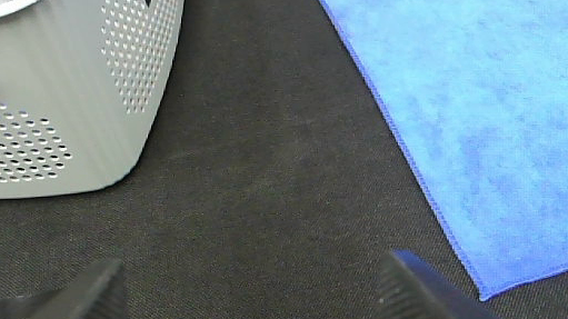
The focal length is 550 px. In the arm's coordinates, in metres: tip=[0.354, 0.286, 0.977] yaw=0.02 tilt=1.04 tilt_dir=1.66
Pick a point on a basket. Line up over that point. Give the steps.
Basket: pixel (48, 97)
Spot straight below the gripper: below the picture
Offset right in the picture: about -0.139 m
Offset up in the picture: about 0.197 m
Picture right, in the arm's axes = (cos(yaw), sin(yaw)) = (cos(0.02), sin(0.02)) = (1.000, 0.020)
Picture up, in the arm's axes = (-sin(yaw), cos(yaw)) = (-0.020, 1.000)
Move = offset right * picture right + offset up * picture up = -0.139 * (1.000, 0.020) + 0.197 * (-0.020, 1.000) = (-0.143, 0.194) m
Goal = tip + move = (0.354, 0.286) + (-0.143, 0.194) = (0.211, 0.480) m
Distance to move = sqrt((-0.143)^2 + 0.194^2) = 0.241 m
Lined up already (within 0.02 m)? 0.241 >= 0.02, so no
